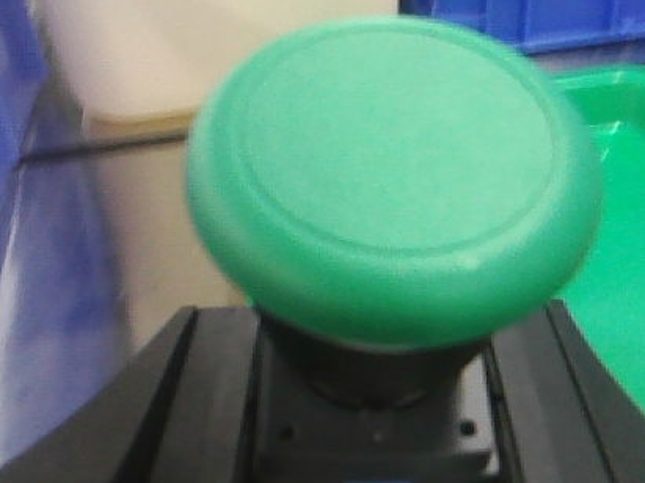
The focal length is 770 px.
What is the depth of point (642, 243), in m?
0.39
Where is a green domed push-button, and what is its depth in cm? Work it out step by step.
Position in the image: (394, 187)
Edges: (189, 183), (600, 183)
Span in the image = 600 - 189 = 411 px
Actual span ≈ 4.0 cm
Distance from the camera = focal length · actual span / span in the image = 770 · 4.0 / 411 = 7.5 cm
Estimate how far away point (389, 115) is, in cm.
7.7
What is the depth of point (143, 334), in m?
0.36
